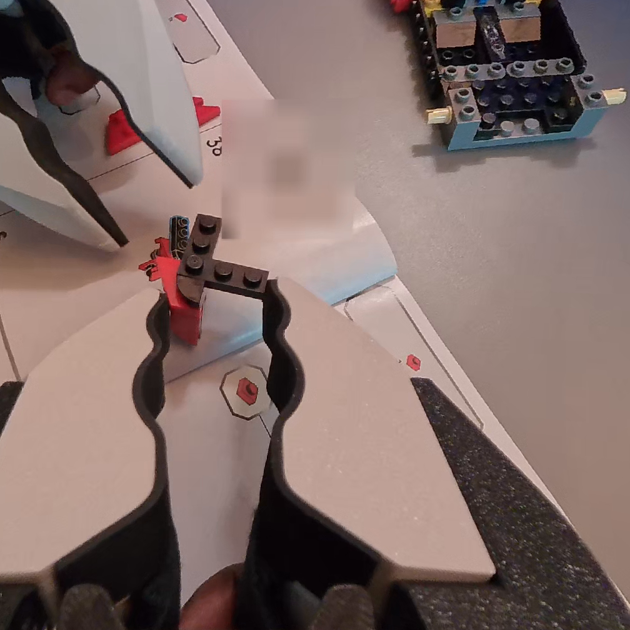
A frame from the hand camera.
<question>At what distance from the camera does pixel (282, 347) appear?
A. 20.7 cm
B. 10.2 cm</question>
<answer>B. 10.2 cm</answer>
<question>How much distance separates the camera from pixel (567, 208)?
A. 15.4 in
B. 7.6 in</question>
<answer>B. 7.6 in</answer>
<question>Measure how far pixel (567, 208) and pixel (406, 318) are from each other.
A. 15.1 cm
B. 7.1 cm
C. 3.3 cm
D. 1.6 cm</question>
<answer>B. 7.1 cm</answer>
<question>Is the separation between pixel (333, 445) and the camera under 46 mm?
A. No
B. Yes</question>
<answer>A. No</answer>
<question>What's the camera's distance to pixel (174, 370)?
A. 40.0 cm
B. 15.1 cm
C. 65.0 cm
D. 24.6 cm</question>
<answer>B. 15.1 cm</answer>
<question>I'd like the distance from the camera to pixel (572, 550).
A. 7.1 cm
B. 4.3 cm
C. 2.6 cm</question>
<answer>A. 7.1 cm</answer>
